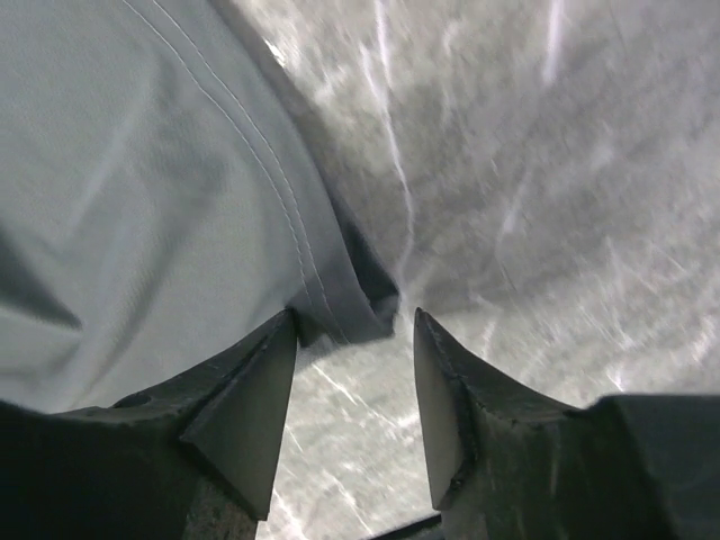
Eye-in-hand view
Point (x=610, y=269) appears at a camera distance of 14 centimeters.
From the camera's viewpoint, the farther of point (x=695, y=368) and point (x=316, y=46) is point (x=695, y=368).
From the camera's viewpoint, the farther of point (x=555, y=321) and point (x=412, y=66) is point (x=555, y=321).
